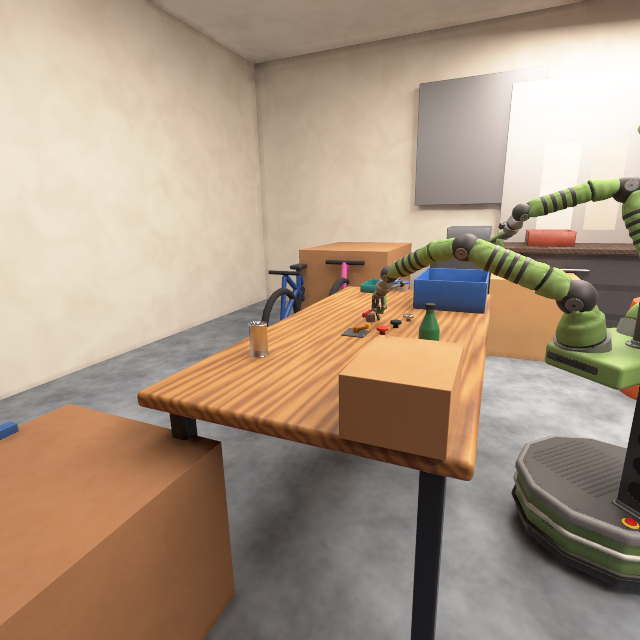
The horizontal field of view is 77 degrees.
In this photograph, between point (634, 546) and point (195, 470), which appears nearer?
point (195, 470)

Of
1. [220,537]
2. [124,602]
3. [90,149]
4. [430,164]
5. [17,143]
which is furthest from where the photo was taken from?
[430,164]

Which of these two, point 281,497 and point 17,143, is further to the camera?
point 17,143

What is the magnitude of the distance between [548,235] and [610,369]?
304.2 cm

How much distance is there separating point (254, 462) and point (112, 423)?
0.946 metres

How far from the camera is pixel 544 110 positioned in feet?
13.720

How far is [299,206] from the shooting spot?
566.2cm

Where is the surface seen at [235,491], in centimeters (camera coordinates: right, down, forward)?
(-40.3, 81.9, 191.2)

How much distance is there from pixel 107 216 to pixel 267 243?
8.767 feet

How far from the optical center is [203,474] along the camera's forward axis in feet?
3.838

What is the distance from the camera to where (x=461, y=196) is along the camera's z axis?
471.1cm

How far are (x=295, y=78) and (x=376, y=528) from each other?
5421mm

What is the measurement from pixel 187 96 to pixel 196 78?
28.3 centimetres

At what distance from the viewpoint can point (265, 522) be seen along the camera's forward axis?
1.716 metres

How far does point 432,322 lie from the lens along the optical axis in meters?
1.269

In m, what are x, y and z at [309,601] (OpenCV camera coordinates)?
(-0.036, 0.958, 1.363)

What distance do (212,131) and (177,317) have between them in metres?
2.258

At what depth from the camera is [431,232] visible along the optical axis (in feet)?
16.531

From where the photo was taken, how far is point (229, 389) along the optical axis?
1.201m

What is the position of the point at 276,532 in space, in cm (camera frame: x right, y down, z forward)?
(-18.0, 88.1, 166.1)

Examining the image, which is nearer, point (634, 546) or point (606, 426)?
point (634, 546)

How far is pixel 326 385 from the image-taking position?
1.216m

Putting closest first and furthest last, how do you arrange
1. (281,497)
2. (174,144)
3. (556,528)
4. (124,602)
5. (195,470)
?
(124,602), (195,470), (556,528), (281,497), (174,144)
